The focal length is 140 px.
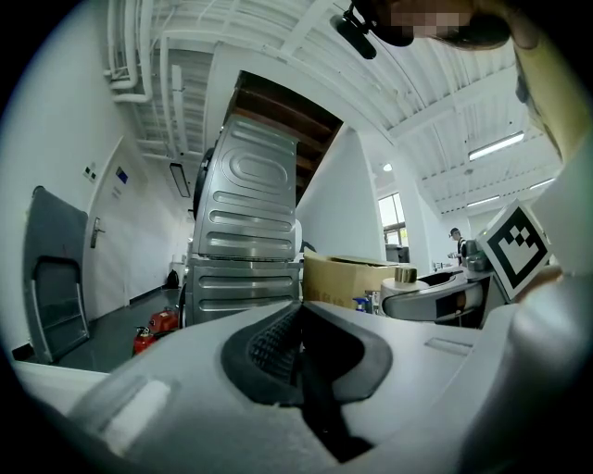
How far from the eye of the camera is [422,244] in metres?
1.376

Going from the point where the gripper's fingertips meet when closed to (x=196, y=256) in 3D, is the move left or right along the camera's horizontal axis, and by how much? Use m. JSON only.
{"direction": "left", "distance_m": 0.408}

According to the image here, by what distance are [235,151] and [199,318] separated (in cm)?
77.8

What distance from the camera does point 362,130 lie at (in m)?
1.366

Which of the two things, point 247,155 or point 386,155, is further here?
point 386,155

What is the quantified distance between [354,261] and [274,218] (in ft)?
2.194

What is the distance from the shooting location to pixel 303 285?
3.255 ft

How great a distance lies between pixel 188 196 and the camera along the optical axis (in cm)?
259.1

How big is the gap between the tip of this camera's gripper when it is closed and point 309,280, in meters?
0.848

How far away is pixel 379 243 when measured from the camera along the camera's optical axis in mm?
1102

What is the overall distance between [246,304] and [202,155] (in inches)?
87.67

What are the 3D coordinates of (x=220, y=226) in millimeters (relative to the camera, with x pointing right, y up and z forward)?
(-327, 35, 538)

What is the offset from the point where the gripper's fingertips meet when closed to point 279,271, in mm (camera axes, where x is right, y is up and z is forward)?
(-99, -122, 535)

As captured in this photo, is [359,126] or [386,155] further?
[386,155]

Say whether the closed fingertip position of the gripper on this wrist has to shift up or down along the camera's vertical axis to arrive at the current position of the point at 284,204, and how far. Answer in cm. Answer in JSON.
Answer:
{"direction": "up", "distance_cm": 21.5}

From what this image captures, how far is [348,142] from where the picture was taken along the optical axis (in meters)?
1.471

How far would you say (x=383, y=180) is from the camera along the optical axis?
4821mm

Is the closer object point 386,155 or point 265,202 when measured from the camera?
point 265,202

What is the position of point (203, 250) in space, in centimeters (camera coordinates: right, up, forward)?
(-37.5, -6.2, 48.8)

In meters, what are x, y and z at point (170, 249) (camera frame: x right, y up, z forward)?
(-3.567, -0.411, 3.067)

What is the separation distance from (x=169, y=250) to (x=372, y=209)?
465.5 cm

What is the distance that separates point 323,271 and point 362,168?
1.150 meters

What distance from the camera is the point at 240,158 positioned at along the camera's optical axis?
0.626 metres

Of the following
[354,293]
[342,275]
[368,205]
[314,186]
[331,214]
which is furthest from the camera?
[314,186]

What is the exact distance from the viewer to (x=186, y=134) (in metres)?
1.300

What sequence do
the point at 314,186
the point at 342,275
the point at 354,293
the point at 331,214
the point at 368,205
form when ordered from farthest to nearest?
the point at 314,186, the point at 331,214, the point at 368,205, the point at 342,275, the point at 354,293

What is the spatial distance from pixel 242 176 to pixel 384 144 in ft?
6.331
